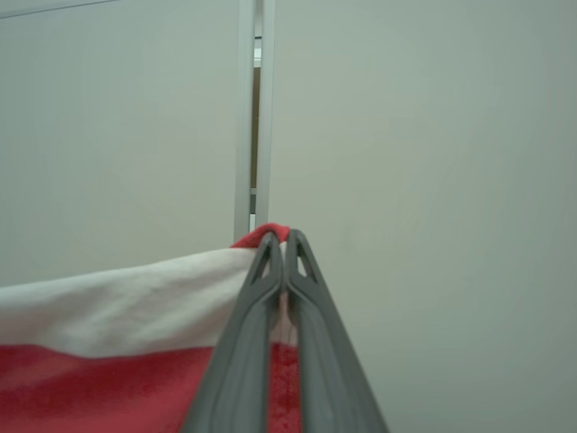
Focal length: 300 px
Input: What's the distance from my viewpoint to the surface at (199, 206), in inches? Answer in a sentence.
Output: From the lens, the surface at (199, 206) is about 28.6 inches away.
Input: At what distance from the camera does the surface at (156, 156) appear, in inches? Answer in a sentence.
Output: From where the picture was taken, the surface at (156, 156) is about 29.0 inches away.
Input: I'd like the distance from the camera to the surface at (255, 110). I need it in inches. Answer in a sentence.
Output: The z-distance from the camera to the surface at (255, 110) is 28.1 inches.
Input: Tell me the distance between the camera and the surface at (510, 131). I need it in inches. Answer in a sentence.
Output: From the viewpoint of this photo, the surface at (510, 131) is 24.9 inches away.
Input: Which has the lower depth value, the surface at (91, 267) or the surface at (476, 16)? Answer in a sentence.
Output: Between the surface at (91, 267) and the surface at (476, 16), the one closer to the camera is the surface at (476, 16).
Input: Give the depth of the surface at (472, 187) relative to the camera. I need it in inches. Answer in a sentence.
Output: The estimated depth of the surface at (472, 187) from the camera is 25.4 inches.
